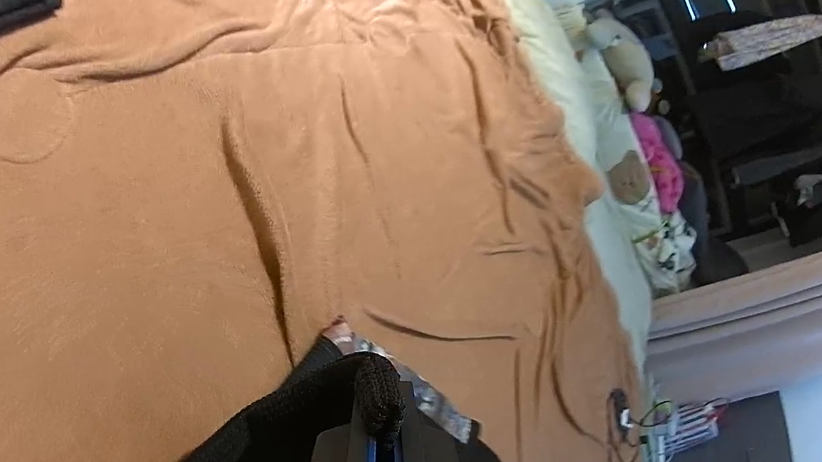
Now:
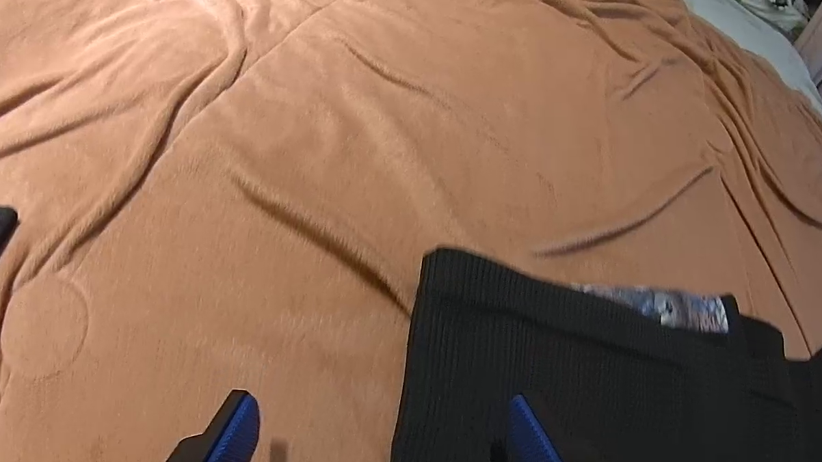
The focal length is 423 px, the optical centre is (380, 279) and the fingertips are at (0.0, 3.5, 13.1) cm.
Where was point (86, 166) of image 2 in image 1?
[131, 20]
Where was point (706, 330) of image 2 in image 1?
[449, 432]
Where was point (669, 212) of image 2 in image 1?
[466, 345]
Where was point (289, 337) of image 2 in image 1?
[198, 258]
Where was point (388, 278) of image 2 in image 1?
[282, 263]
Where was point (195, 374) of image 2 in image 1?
[125, 239]
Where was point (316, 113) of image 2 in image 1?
[294, 120]
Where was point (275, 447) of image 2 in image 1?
[154, 322]
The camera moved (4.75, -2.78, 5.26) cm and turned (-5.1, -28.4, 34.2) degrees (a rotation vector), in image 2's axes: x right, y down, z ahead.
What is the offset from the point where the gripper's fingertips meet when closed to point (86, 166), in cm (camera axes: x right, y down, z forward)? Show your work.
In image 1: (131, 20)
Lens distortion: too large to triangulate
Depth by eye ≈ 18.4 cm
Right of the camera ≈ -16.1 cm
Down from the camera ≈ -6.2 cm
From the fingertips = (right, down, depth) - fingertips = (-16.1, -6.2, 18.4) - (0.0, 3.5, 13.1) = (-16.1, -9.7, 5.3) cm
Would the fingertips close on that exact spot? no
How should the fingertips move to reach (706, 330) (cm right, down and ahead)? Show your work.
In image 1: (449, 432)
Lens distortion: too large to triangulate
Depth by eye ≈ 18.4 cm
Right of the camera ≈ 18.3 cm
Down from the camera ≈ 2.9 cm
From the fingertips = (right, down, depth) - fingertips = (18.3, 2.9, 18.4) - (0.0, 3.5, 13.1) = (18.3, -0.6, 5.3) cm
Would the fingertips close on that exact spot? no
